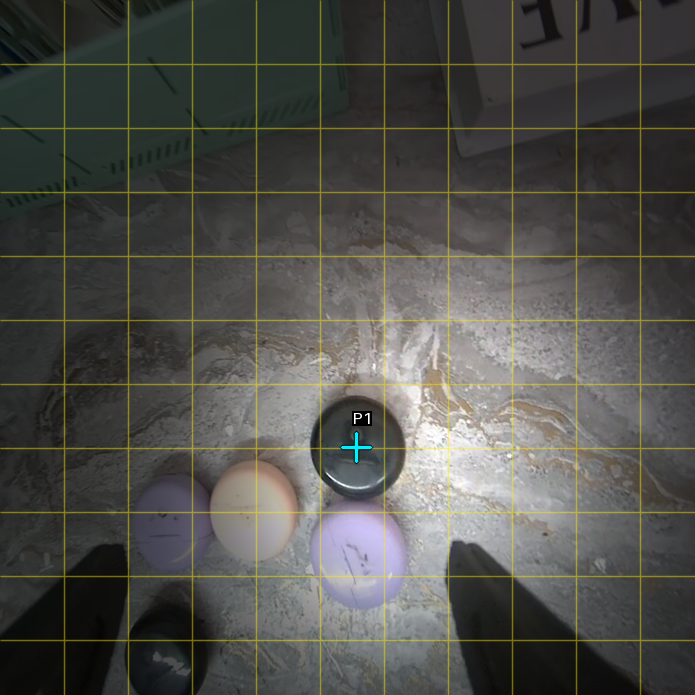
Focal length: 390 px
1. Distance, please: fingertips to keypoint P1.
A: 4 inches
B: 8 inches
A: 4 inches
